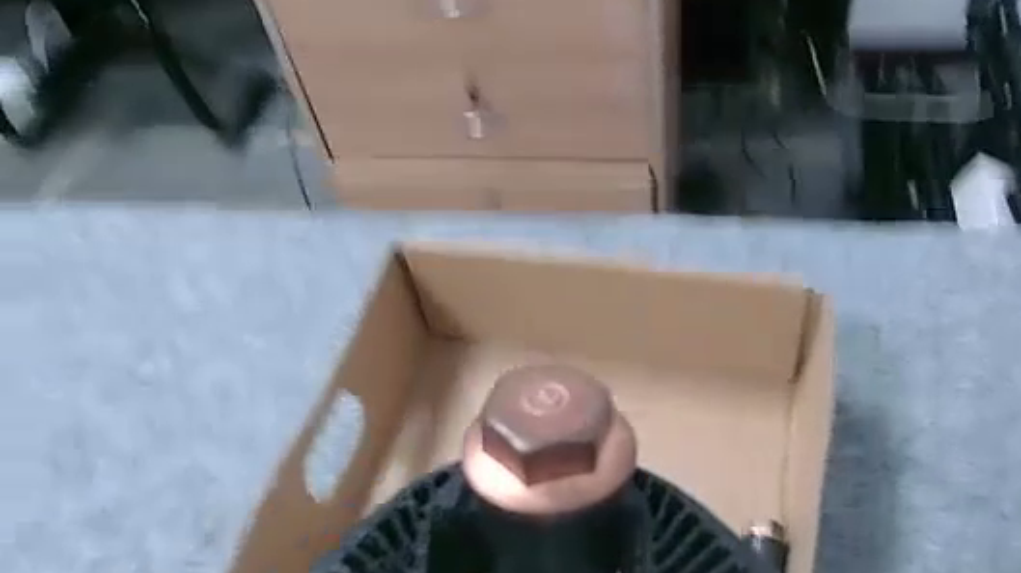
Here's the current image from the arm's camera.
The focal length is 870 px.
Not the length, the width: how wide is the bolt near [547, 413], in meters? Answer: 0.017 m
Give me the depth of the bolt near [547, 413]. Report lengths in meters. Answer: 0.113 m
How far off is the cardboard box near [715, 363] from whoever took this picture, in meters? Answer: 0.401 m
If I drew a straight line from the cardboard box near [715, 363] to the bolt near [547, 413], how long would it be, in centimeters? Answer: 29.3 cm
